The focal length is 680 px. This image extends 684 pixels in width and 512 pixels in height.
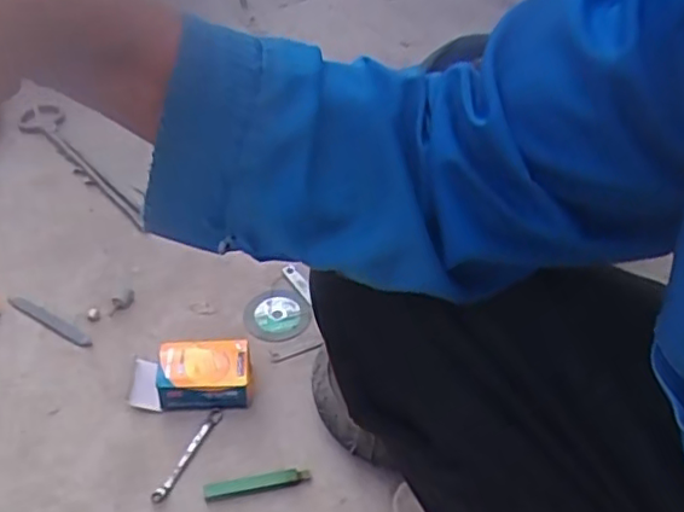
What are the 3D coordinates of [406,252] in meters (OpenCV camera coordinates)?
(0.035, -0.002, 0.367)

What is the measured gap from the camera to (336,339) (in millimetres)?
426

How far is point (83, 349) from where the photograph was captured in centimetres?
95.5

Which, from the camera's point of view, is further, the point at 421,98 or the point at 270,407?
the point at 270,407

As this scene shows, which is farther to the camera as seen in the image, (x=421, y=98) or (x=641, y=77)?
(x=421, y=98)

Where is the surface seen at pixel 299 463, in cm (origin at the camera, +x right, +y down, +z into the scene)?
(-5.1, 24.8, 80.7)

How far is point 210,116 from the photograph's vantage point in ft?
1.020

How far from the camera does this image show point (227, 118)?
1.027 ft

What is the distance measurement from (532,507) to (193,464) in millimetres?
459

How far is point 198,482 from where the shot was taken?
797mm

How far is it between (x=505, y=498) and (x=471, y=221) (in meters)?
0.246

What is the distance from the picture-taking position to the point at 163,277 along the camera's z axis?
1.036m

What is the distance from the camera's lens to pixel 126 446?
840 millimetres

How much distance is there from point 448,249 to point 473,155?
0.054 meters

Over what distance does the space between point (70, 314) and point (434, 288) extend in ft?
2.571

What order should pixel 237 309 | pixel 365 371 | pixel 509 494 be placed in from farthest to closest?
1. pixel 237 309
2. pixel 509 494
3. pixel 365 371

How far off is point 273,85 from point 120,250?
2.744 feet

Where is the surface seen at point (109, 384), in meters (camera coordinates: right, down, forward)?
(-0.310, 0.172, 0.900)

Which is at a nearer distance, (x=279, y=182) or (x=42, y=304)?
(x=279, y=182)

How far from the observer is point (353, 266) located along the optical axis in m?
0.371

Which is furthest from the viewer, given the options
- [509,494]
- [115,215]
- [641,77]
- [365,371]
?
[115,215]

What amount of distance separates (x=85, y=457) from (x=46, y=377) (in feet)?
0.480

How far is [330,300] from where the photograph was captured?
1.356 feet
